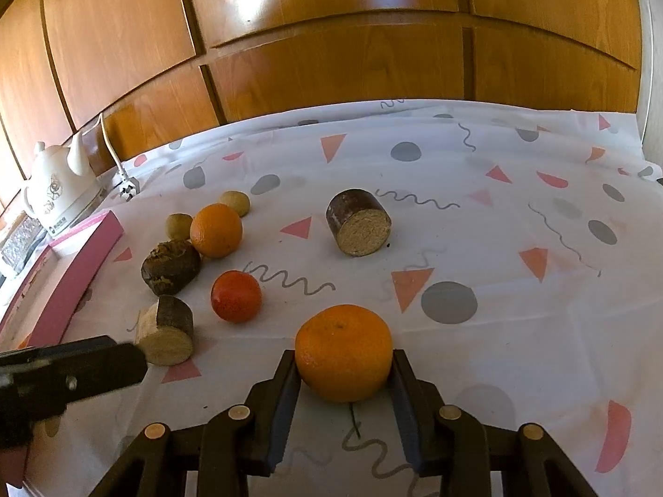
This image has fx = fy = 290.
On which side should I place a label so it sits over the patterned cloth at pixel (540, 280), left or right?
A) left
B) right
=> B)
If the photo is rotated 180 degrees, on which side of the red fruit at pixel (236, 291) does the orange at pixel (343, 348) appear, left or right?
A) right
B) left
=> B)
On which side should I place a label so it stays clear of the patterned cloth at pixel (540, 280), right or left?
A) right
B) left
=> B)
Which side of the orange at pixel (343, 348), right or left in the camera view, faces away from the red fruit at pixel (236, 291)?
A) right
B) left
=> A)
